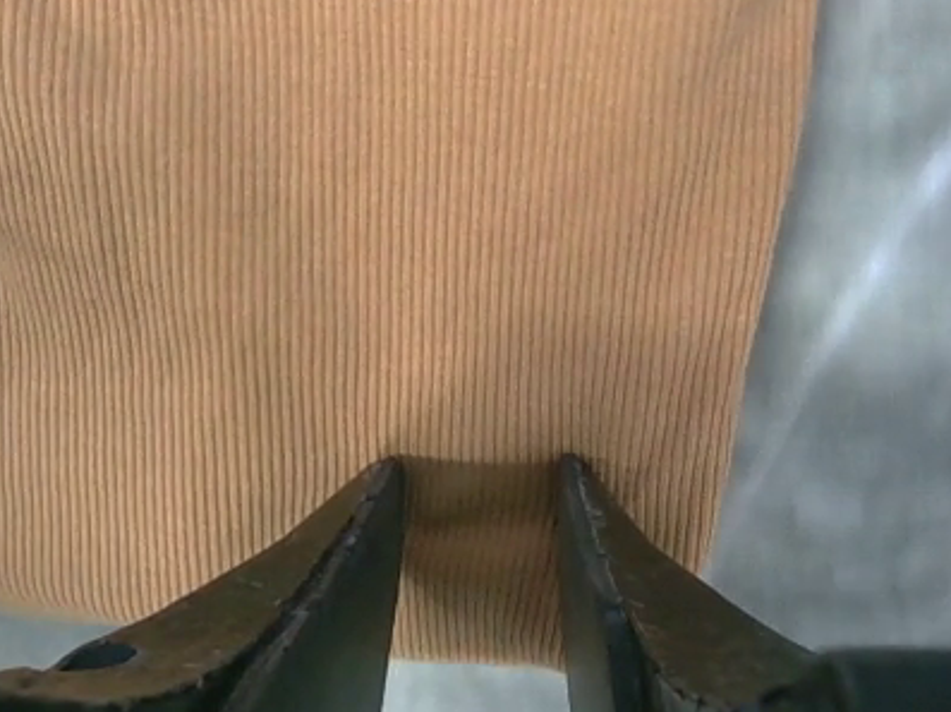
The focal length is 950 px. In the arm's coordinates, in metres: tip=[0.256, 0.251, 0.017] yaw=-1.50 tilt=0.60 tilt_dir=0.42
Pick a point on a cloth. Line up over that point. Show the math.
Cloth: pixel (200, 159)
Going straight down, the gripper lands at: (480, 484)
Offset right in the image: about -0.041 m
Offset up in the image: about 0.051 m
Image right, in the arm's axes = (cos(yaw), sin(yaw)) = (cos(-1.50), sin(-1.50)) = (0.071, -0.997)
Image up, in the arm's axes = (-sin(yaw), cos(yaw)) = (0.997, 0.071)
Move = offset right * image right + offset up * image up = -0.041 * (0.071, -0.997) + 0.051 * (0.997, 0.071) = (0.048, 0.044) m
New position = tip + move = (0.256, 0.251) + (0.048, 0.044) = (0.304, 0.295) m
Distance to move = sqrt(0.048^2 + 0.044^2) = 0.065 m
Already lined up (within 0.02 m)? 0.065 >= 0.02, so no
